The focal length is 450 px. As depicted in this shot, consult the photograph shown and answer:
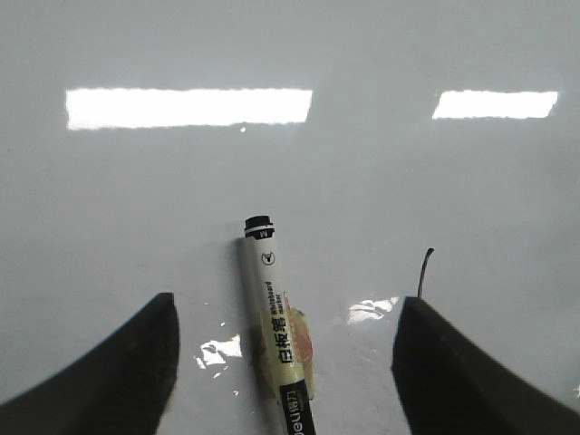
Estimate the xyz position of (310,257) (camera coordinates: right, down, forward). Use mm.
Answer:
(11, 33, 255)

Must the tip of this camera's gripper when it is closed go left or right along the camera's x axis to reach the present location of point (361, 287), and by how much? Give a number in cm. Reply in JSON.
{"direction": "right", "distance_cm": 4.2}

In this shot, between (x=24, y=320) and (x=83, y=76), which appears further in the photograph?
(x=83, y=76)

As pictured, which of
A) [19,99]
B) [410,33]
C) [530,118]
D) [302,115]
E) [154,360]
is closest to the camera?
[154,360]

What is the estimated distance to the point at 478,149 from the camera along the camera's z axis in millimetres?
327

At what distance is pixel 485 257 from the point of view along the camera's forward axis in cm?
30.8

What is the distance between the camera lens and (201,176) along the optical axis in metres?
0.24

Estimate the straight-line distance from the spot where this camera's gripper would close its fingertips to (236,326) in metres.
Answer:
0.12

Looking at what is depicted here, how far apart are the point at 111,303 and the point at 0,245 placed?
0.172 feet

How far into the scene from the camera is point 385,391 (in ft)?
0.84

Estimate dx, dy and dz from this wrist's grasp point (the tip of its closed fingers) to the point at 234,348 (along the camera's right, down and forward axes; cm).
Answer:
(-2.8, 4.2, 10.9)

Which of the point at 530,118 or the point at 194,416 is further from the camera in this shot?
the point at 530,118

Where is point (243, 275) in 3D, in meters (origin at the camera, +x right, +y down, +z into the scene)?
(-0.025, 0.040, 0.235)

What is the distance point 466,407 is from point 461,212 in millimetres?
250

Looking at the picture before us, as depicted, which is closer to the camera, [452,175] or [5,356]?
[5,356]

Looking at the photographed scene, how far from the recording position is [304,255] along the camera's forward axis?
25.4cm

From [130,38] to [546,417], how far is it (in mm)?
236

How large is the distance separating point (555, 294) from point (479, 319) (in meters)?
0.07

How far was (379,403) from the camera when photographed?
10.01 inches

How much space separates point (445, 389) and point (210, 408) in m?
0.16

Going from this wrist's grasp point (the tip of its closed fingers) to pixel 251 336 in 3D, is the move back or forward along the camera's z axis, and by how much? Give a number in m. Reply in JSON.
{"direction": "forward", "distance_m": 0.114}

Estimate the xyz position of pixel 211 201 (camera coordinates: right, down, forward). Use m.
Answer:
(-0.042, 0.001, 0.237)

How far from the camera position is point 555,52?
0.38m

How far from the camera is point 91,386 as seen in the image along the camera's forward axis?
0.07 m

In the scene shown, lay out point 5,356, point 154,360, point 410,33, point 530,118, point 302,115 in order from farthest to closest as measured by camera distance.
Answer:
point 530,118, point 410,33, point 302,115, point 5,356, point 154,360

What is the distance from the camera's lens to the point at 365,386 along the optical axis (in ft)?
0.83
